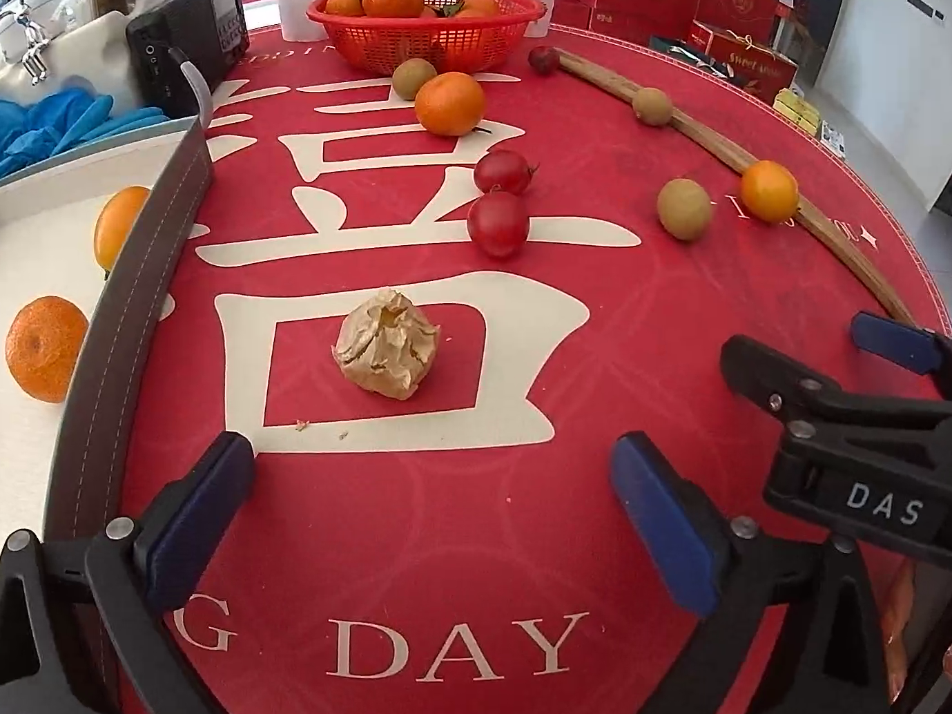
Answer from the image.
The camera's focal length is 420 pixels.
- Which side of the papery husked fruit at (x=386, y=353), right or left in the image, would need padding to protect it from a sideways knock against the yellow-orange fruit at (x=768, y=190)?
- Right.
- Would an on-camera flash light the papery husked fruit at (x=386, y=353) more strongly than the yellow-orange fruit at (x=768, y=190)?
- Yes.
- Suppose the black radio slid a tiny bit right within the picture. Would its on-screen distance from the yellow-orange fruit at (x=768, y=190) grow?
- No.
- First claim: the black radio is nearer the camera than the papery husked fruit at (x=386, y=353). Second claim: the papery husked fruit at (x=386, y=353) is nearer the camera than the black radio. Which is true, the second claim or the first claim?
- The second claim.
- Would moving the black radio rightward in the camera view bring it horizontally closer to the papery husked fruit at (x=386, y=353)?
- Yes.
